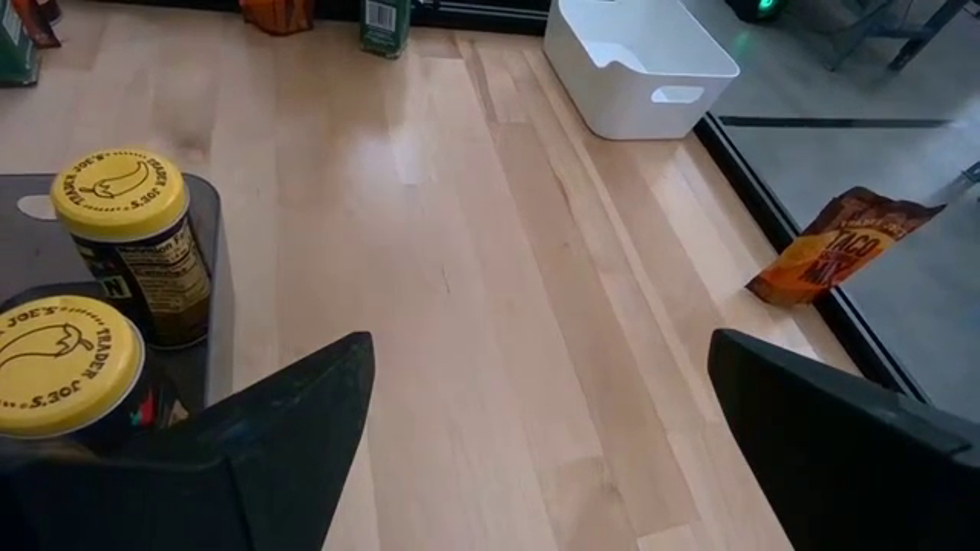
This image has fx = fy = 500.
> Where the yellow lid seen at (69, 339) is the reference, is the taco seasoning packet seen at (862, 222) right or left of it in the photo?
Right
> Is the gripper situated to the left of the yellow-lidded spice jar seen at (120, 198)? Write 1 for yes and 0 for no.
0
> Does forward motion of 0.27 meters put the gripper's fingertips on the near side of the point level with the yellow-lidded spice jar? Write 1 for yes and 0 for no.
0
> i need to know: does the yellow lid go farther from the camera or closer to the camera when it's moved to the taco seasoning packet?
Farther
